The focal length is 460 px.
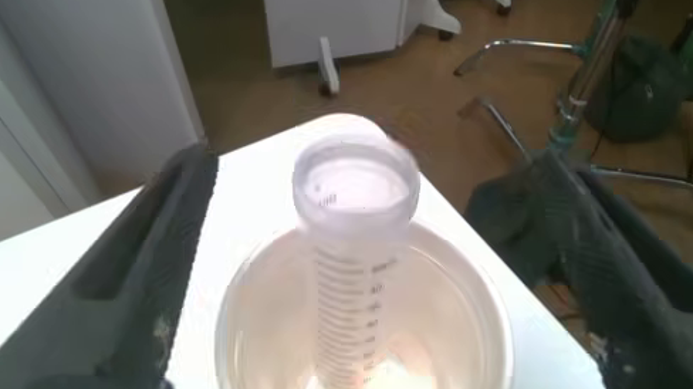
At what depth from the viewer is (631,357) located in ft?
0.284

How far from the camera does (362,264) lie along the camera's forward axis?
0.381 ft

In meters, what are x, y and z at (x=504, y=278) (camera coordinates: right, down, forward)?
(0.077, 0.041, 0.226)

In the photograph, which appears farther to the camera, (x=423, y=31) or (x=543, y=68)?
(x=423, y=31)

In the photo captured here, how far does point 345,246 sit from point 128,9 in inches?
30.45

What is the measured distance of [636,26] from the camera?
160.4 cm

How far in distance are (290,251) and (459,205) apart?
101.7 centimetres

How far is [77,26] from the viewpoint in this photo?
748mm

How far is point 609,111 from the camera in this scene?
1.201 m

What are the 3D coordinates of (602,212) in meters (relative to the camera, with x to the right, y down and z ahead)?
(0.055, 0.004, 0.100)

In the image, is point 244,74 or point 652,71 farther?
point 244,74

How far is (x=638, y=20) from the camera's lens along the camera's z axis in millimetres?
1628

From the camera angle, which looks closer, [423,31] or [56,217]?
[56,217]

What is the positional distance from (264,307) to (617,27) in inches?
31.88

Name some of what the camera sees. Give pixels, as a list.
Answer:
- clear tube (355,249)

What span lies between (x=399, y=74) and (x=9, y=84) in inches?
39.70

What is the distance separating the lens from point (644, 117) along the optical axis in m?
1.160

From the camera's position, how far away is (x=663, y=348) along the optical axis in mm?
78
